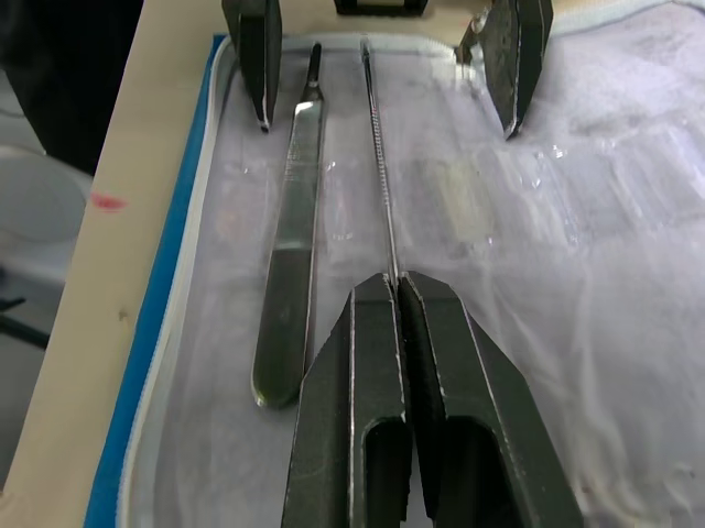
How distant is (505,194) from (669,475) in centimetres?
7.3

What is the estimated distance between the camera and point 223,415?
0.286 ft

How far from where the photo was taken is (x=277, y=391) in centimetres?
9.0

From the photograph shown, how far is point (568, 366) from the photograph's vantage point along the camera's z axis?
0.308 ft

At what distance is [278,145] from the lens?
12.9cm

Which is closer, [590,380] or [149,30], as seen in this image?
[590,380]

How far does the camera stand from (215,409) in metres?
0.088

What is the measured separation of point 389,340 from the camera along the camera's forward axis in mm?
70

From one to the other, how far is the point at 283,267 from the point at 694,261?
104 mm

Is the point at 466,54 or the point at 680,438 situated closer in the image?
the point at 680,438

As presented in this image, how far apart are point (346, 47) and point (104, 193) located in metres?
0.097

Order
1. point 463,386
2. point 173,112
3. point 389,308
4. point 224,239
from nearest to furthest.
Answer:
point 463,386, point 389,308, point 224,239, point 173,112

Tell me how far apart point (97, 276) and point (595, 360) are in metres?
0.121

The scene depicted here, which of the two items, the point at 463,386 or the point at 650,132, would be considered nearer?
the point at 463,386

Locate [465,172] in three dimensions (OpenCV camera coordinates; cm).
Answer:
(3.3, -2.5, 12.4)

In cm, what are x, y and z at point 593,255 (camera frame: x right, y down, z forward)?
(6.2, -0.1, 10.9)

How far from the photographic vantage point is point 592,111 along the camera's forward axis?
0.138 m

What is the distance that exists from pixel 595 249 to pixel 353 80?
3.71 inches

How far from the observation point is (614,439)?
0.086m

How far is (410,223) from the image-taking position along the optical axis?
0.114m

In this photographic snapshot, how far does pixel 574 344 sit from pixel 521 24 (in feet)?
0.316

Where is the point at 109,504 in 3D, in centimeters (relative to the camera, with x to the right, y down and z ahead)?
(-4.6, 4.6, 8.0)

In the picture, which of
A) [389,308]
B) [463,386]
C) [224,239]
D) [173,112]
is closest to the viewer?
[463,386]
